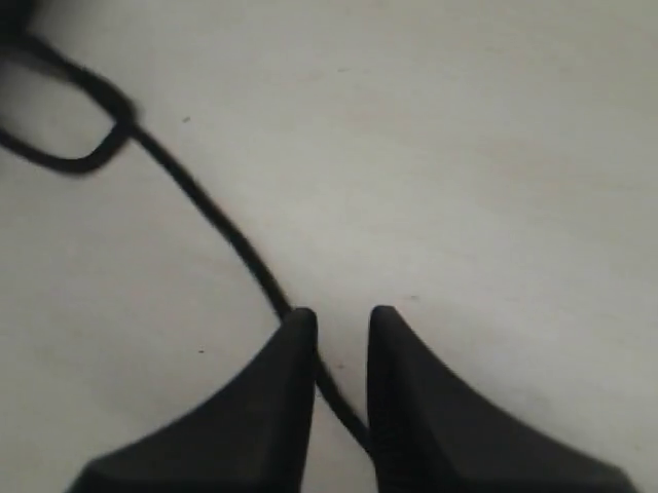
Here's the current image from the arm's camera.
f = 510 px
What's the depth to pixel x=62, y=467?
Estimated at 23.7 cm.
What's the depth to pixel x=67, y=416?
Estimated at 24.2 cm.
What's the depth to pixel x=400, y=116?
Estimated at 24.7 cm.
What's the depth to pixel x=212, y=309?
Estimated at 24.1 cm.
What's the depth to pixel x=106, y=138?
Estimated at 26.7 cm.
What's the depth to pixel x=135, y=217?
Estimated at 25.7 cm.
